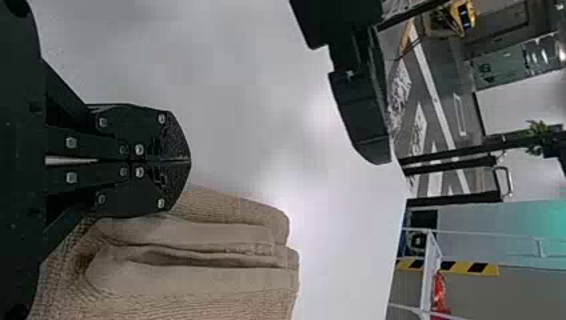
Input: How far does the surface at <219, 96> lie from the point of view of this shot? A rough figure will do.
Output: 27 centimeters.
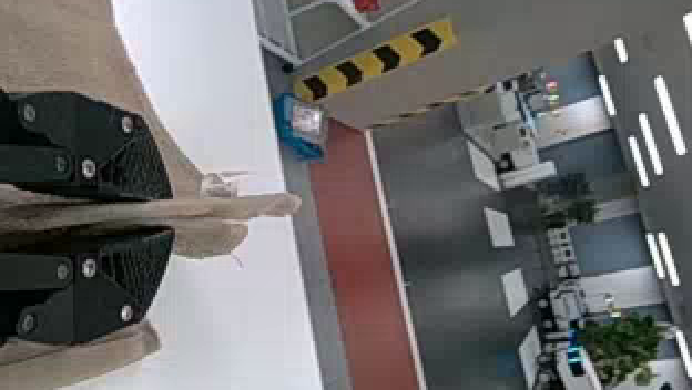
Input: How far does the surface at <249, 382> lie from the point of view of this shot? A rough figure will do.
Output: 38 centimeters.
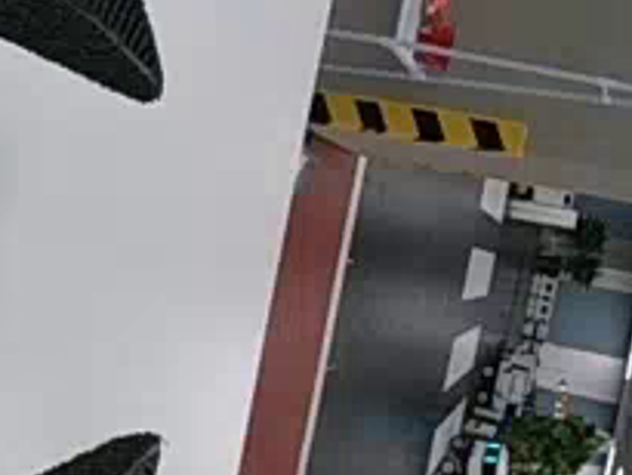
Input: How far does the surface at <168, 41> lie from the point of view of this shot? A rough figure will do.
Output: 35 centimeters.
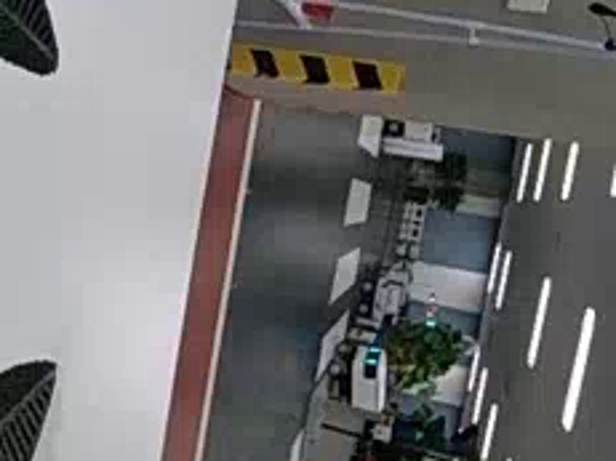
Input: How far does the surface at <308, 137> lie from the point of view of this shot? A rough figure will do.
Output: 438 centimeters.
